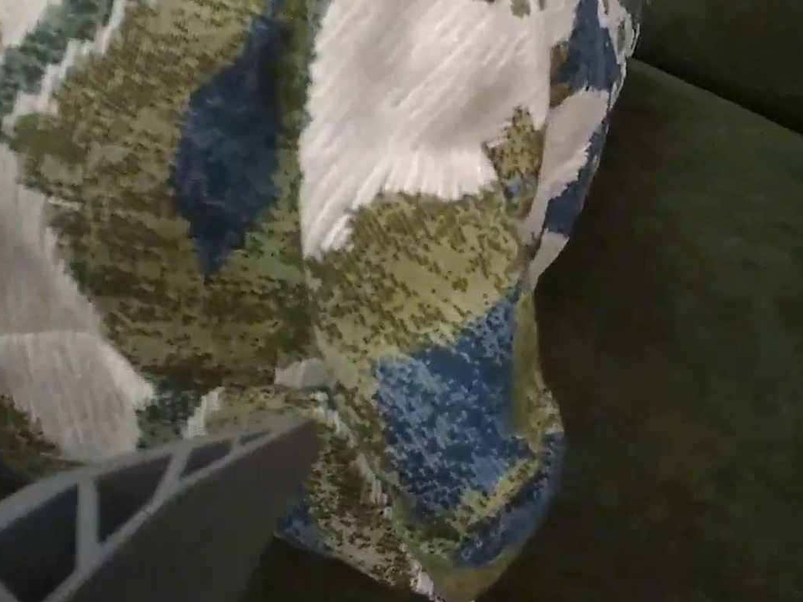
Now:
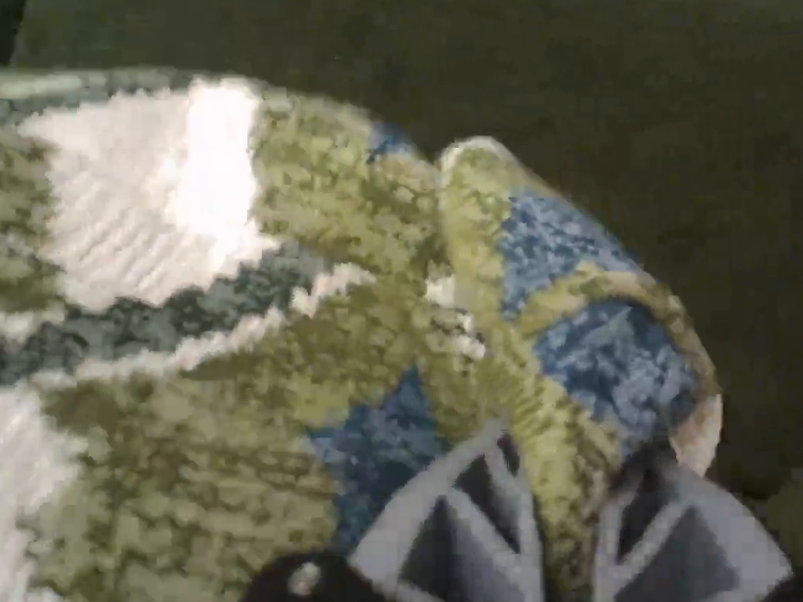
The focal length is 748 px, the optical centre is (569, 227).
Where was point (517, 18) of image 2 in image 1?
out of view
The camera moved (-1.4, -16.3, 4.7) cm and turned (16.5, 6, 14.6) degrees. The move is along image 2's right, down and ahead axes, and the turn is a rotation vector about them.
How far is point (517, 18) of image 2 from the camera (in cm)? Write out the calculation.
Same point in image 1: out of view, so can't triangulate
Depth by eye ≈ 64.2 cm
